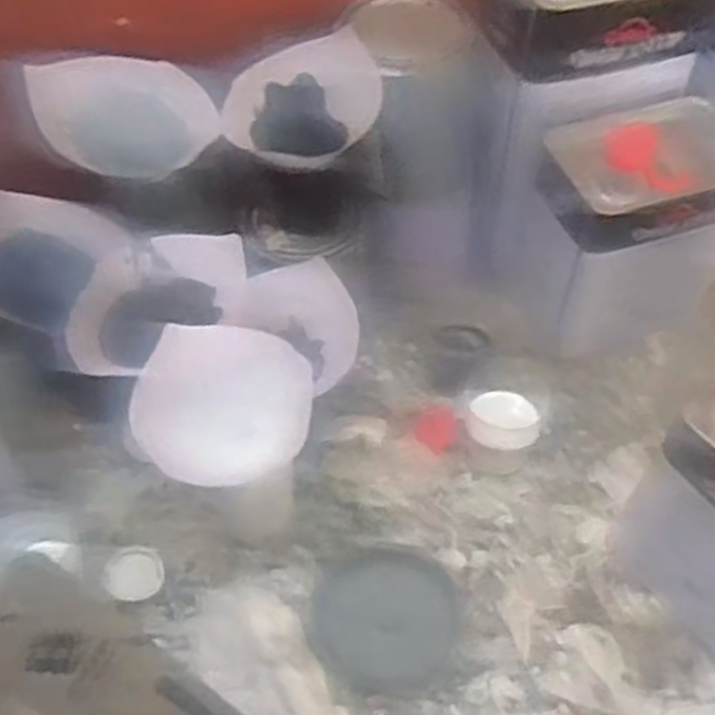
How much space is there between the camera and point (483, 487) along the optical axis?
725 millimetres

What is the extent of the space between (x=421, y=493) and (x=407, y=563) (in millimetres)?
87

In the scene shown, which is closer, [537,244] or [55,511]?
[55,511]

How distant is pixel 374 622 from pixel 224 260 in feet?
0.933

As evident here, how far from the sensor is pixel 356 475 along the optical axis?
72.8 centimetres

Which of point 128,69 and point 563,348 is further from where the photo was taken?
point 563,348

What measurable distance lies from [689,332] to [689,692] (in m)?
0.343

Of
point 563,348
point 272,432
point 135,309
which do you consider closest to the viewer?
point 272,432

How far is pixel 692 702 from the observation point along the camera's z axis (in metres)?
0.619

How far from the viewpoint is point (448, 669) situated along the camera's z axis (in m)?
0.623

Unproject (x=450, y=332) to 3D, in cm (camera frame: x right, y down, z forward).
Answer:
(8.3, -2.2, 77.1)

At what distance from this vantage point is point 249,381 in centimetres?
58.2

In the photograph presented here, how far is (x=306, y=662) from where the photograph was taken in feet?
1.977

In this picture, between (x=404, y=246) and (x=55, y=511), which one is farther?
(x=404, y=246)

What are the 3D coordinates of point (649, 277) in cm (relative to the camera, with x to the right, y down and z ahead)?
(27.0, -7.3, 79.3)

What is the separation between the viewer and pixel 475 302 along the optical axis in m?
0.794

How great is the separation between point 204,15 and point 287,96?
0.084m

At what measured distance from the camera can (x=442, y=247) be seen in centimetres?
77.6

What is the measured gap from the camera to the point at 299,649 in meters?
0.605

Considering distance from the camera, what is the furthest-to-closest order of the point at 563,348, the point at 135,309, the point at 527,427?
the point at 563,348
the point at 527,427
the point at 135,309

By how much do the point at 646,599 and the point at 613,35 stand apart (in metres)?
0.447

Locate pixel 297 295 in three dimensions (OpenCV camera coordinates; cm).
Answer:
(-4.6, -5.0, 70.8)

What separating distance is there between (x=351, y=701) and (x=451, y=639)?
0.083 m
